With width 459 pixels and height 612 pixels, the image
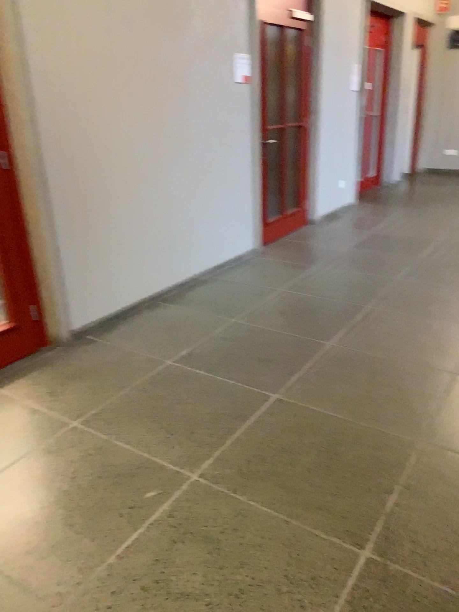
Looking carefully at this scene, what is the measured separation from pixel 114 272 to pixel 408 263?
2.51 m

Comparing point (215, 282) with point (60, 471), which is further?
point (215, 282)

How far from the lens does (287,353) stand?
2.90 metres

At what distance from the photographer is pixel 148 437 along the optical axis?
7.30 feet

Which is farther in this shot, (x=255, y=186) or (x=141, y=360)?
(x=255, y=186)

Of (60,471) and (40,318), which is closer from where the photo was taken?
(60,471)

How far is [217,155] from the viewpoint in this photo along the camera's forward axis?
432 cm

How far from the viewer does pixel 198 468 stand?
2.02m

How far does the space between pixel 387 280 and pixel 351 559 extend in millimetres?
2748

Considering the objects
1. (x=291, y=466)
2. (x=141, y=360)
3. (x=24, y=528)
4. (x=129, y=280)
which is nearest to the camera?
(x=24, y=528)

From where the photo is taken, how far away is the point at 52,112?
2848 millimetres

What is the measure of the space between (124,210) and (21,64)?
1.09 meters

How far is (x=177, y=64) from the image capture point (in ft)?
12.0

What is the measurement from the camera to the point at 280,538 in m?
1.69

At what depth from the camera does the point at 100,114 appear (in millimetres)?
3141

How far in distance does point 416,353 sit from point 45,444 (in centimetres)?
200

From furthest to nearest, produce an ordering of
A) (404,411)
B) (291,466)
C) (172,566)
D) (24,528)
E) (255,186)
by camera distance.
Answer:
(255,186)
(404,411)
(291,466)
(24,528)
(172,566)

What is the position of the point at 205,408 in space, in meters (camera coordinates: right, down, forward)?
(-0.11, 0.52, 2.42)

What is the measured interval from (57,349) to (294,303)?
5.32 ft

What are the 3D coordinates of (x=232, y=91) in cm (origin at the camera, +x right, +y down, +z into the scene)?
(3, -178, 433)

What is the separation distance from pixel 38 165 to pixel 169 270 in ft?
4.66

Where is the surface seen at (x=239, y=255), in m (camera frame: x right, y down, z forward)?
(0.10, -0.41, 4.75)

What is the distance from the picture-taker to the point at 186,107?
386cm
